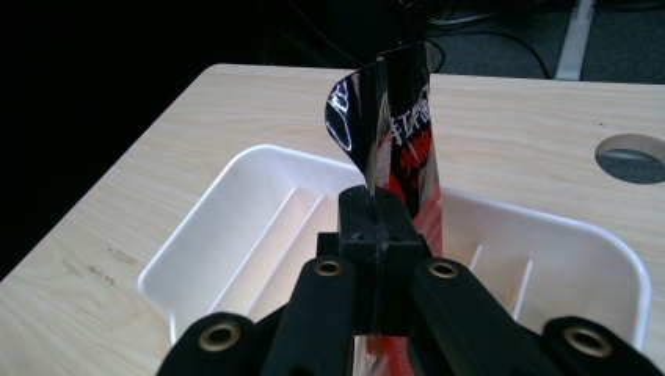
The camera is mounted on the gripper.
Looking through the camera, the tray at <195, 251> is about 0.228 m away.
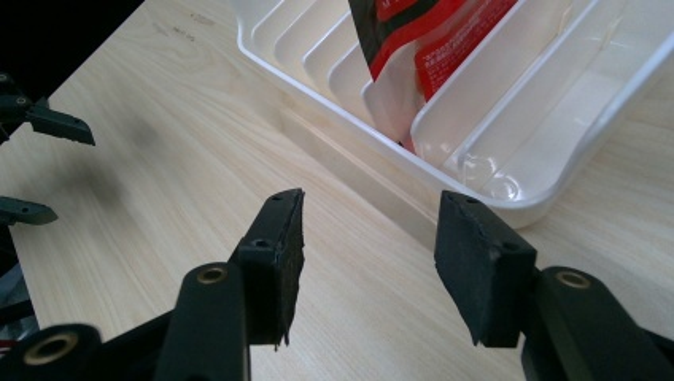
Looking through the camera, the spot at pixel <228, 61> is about 0.324 m away.
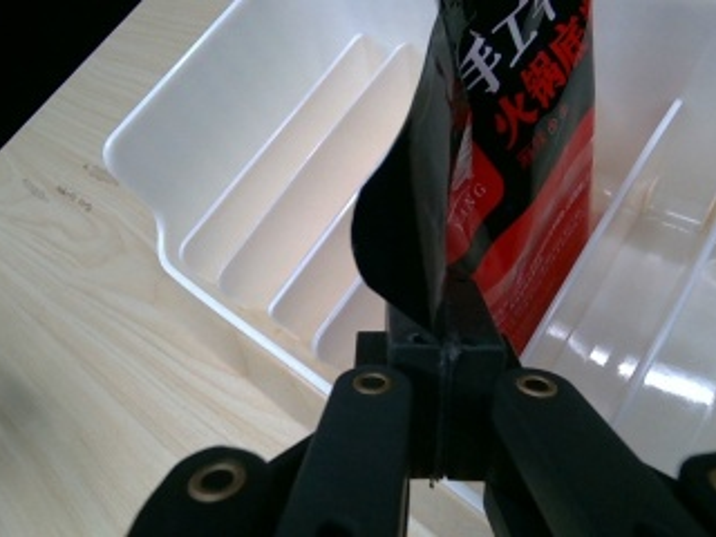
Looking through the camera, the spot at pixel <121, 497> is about 0.225 m away.
